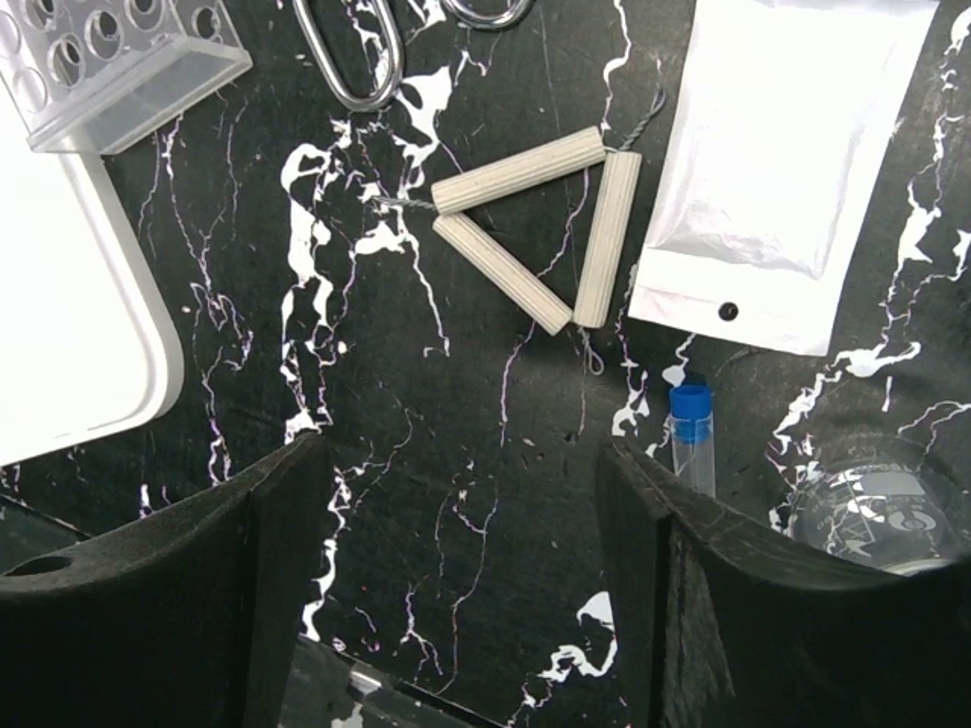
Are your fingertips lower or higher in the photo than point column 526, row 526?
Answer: The fingertips are higher in the photo.
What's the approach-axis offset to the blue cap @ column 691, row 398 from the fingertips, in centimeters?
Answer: For the fingertips to be even with the blue cap @ column 691, row 398, the arm must advance 4.3 centimeters.
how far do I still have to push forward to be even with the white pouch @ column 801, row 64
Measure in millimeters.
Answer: The forward offset of the white pouch @ column 801, row 64 from the gripper's fingertips along the approach axis is 95 millimeters.
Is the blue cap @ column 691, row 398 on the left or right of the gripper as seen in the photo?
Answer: To bring the tool in line with the blue cap @ column 691, row 398, nudge it right.
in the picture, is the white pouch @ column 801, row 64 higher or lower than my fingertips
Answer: The white pouch @ column 801, row 64 is higher in the picture.
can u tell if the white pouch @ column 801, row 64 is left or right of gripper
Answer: Relative to the end effector, the white pouch @ column 801, row 64 falls on the right.
